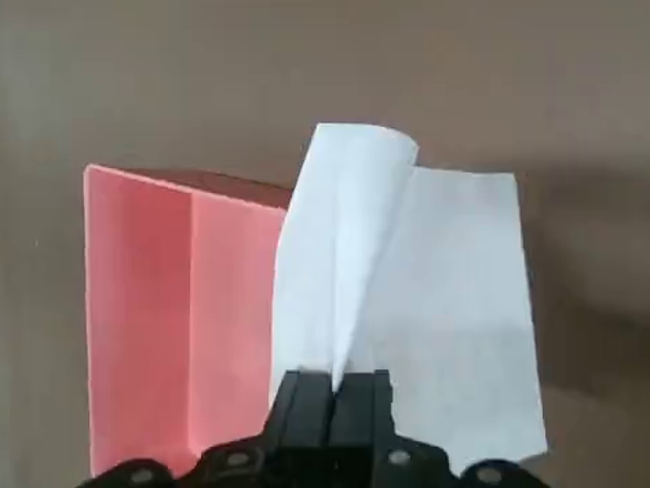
Say the depth of point x=212, y=359. Answer: around 541 millimetres
Now determine: point x=138, y=115 or point x=613, y=456, which is farther from the camera? Answer: point x=138, y=115
Please compare point x=486, y=32 and point x=91, y=219 and say which is nearer to the camera. Answer: point x=486, y=32
Checking: how far is point x=592, y=252 from my camera right now? Answer: around 304 millimetres
